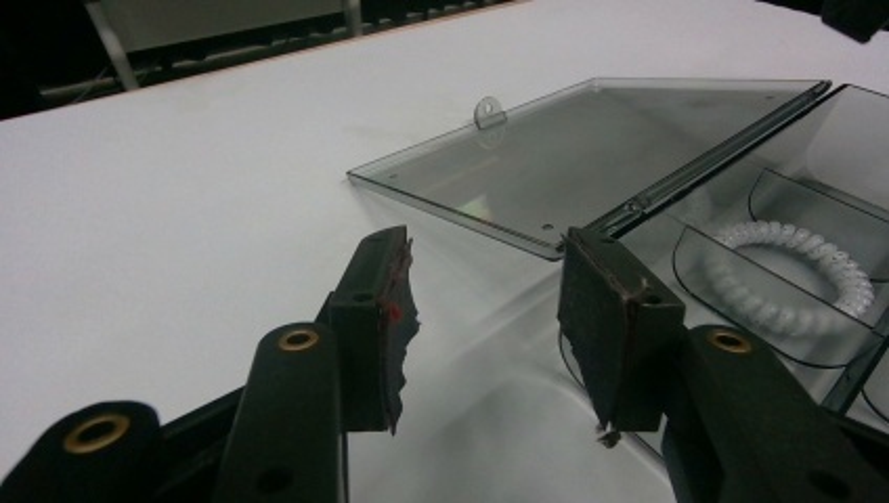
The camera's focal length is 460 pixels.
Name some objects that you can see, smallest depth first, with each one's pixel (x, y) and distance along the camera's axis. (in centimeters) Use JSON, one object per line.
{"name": "white spiral hair tie", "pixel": [854, 288], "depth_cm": 15.3}
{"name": "clear acrylic box", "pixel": [764, 206], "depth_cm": 19.2}

